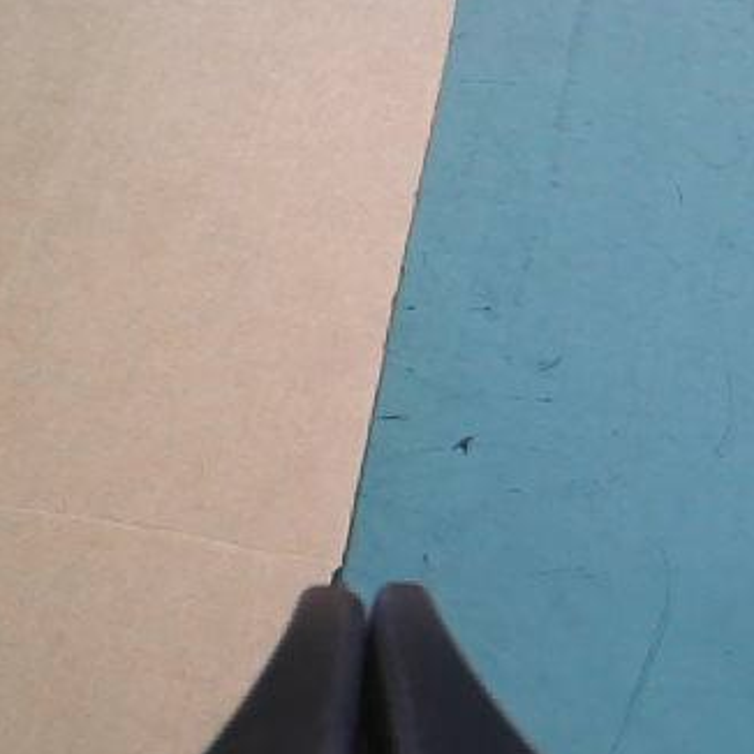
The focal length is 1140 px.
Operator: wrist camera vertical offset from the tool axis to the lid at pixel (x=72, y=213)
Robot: Up by 0.2 cm.
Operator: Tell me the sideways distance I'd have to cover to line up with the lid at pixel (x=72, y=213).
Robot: Left by 7.7 cm.
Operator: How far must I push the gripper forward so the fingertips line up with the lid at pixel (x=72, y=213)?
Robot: Approx. 20.3 cm.
